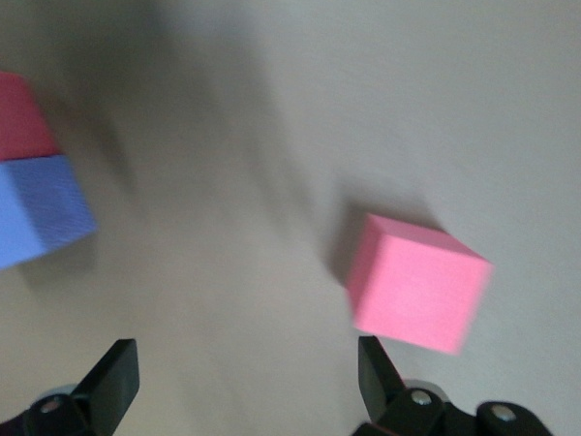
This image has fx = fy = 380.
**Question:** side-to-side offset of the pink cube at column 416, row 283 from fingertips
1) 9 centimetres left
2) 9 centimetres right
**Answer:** 2

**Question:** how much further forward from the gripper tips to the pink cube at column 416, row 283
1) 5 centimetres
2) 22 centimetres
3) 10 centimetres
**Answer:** 1

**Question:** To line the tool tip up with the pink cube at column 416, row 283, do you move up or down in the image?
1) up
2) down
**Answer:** 1

